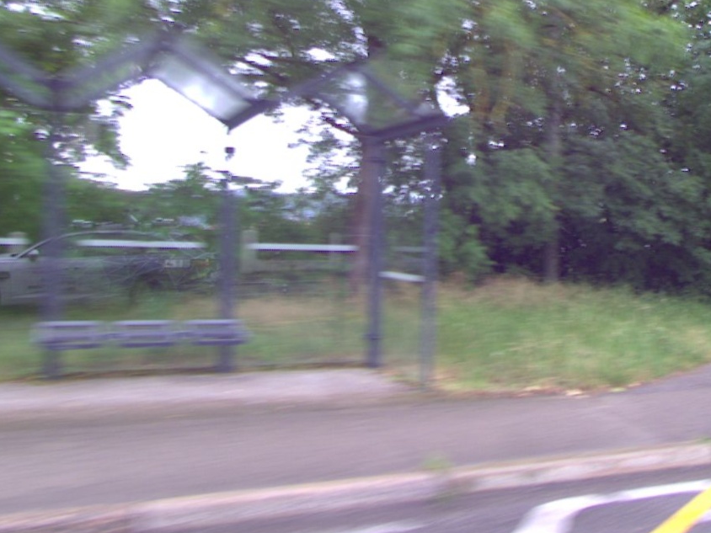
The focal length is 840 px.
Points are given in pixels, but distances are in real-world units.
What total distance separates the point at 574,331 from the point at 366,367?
6.97ft

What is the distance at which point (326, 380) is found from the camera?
25.2 feet

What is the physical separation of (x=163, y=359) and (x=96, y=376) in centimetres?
79

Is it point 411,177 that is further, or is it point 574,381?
point 411,177

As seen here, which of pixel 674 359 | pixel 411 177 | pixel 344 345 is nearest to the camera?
pixel 674 359

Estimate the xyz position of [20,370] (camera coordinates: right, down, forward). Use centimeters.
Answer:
(-294, 89, 774)

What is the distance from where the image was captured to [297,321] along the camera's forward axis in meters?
10.6

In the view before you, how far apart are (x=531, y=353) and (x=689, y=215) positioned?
10.3 meters

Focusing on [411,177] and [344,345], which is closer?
[344,345]

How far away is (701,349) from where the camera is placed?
8.94m

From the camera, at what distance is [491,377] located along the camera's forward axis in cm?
756

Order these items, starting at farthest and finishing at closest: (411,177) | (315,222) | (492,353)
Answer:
(411,177) → (315,222) → (492,353)

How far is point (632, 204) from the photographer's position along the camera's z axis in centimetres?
1640

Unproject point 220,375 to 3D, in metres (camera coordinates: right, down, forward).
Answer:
(-1.23, 0.97, 7.90)

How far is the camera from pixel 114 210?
39.3ft

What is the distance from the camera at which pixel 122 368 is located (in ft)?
26.4

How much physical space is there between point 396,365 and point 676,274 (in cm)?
1542

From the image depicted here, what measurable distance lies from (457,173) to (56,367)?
7815 mm

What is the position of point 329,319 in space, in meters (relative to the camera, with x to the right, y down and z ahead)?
(-0.31, 0.67, 11.08)

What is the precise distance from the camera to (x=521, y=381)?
7534 mm

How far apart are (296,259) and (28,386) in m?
5.69

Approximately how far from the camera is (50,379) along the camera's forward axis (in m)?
7.55

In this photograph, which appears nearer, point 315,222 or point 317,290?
point 317,290
